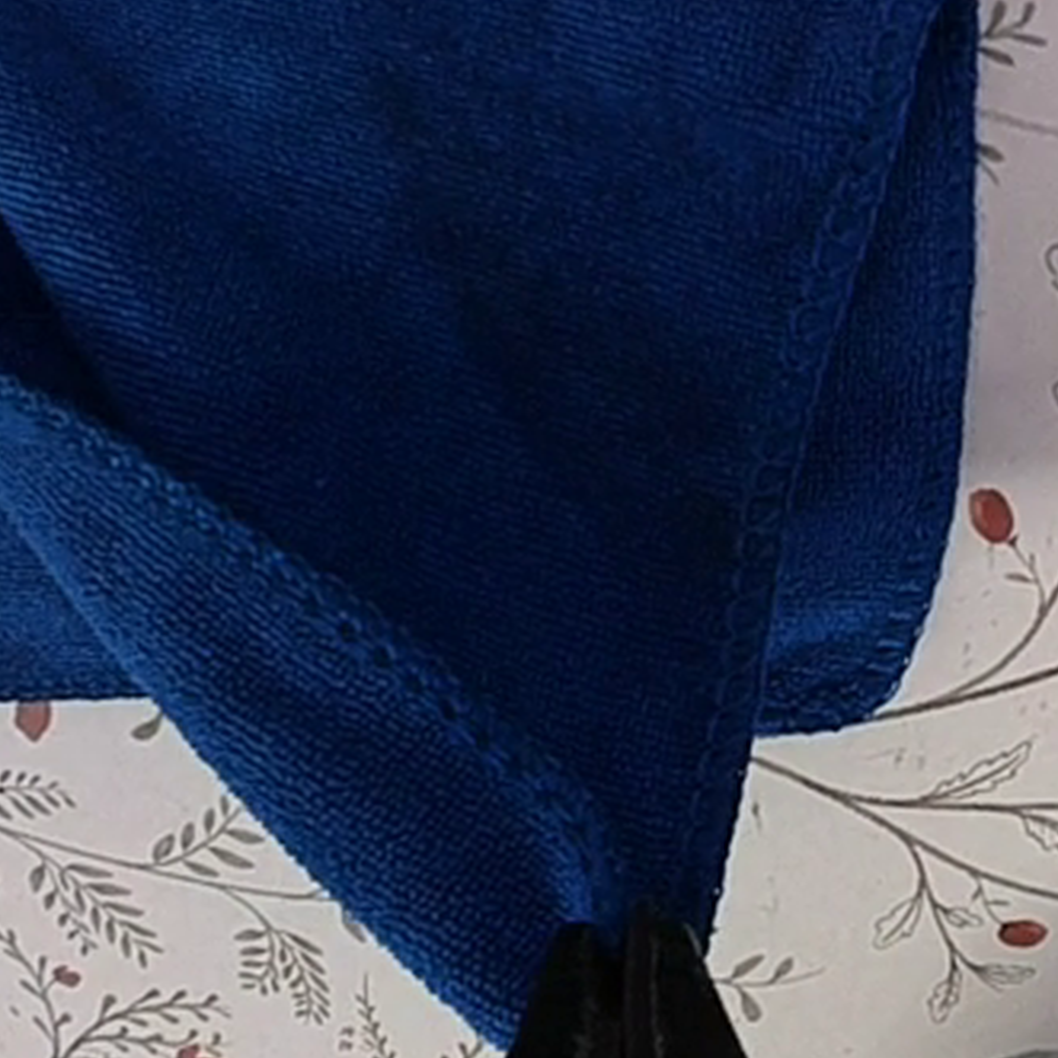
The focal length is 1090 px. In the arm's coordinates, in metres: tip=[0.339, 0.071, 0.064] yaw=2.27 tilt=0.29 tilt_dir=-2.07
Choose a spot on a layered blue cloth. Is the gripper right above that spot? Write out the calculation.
Layered blue cloth: pixel (381, 334)
Going straight down, the gripper lands at: (633, 905)
Offset right in the picture ~ -0.035 m
Offset up in the picture ~ 0.053 m
Picture right, in the arm's axes = (cos(yaw), sin(yaw)) = (cos(2.27), sin(2.27)) = (-0.644, 0.765)
Picture up, in the arm's axes = (-sin(yaw), cos(yaw)) = (-0.765, -0.644)
Move = offset right * picture right + offset up * picture up = -0.035 * (-0.644, 0.765) + 0.053 * (-0.765, -0.644) = (-0.018, -0.061) m
New position = tip + move = (0.339, 0.071) + (-0.018, -0.061) = (0.321, 0.010) m
Distance to move = sqrt((-0.018)**2 + (-0.061)**2) = 0.064 m
Lined up (within 0.02 m)? 0.064 >= 0.02, so no
